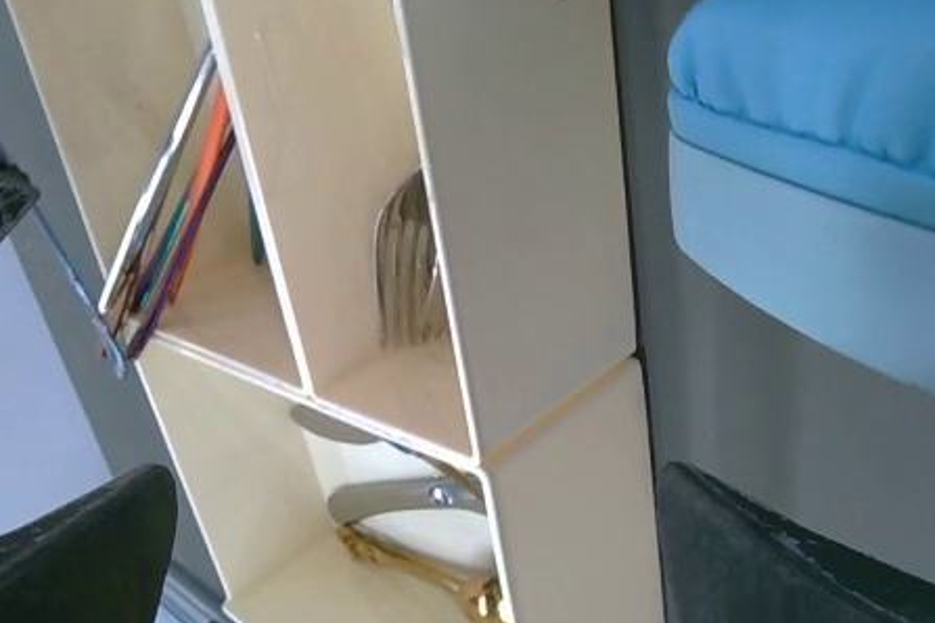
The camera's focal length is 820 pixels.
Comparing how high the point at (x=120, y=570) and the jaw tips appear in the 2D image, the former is lower.
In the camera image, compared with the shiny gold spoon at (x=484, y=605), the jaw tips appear higher.
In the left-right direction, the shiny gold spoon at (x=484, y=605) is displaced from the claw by 2.5 cm to the right.
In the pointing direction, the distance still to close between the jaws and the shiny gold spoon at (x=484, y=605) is 6.4 cm.
